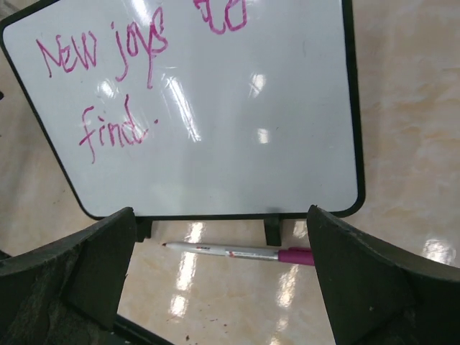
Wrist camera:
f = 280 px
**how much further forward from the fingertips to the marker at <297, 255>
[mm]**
The approach-axis offset between the TCP and the marker at <297, 255> is 23 millimetres.

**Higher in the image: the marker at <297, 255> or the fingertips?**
In the image, the fingertips appear higher than the marker at <297, 255>.

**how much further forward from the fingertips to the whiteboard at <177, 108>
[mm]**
The approach-axis offset between the TCP and the whiteboard at <177, 108> is 107 millimetres.

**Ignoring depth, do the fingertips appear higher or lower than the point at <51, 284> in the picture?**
In the picture, the fingertips appear higher than the point at <51, 284>.

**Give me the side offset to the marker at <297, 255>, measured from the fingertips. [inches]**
The left/right gap between the gripper fingers and the marker at <297, 255> measures 2.5 inches to the right.

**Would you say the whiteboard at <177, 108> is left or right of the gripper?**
In the photo, the whiteboard at <177, 108> is found to the left of the gripper.

